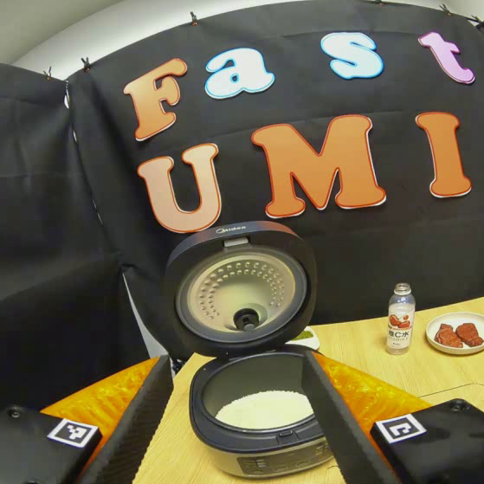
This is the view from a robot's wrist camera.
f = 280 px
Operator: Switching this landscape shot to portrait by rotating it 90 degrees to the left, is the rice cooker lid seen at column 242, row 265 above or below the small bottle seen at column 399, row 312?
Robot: below
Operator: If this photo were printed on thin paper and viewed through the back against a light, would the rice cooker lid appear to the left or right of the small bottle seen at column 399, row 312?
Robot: right
